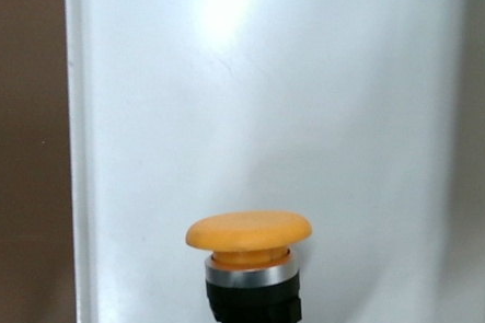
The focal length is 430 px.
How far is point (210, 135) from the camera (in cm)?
18.1
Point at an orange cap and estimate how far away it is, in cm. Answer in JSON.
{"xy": [249, 231], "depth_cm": 12.3}
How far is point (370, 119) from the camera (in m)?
0.18
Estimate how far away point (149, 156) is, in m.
0.18
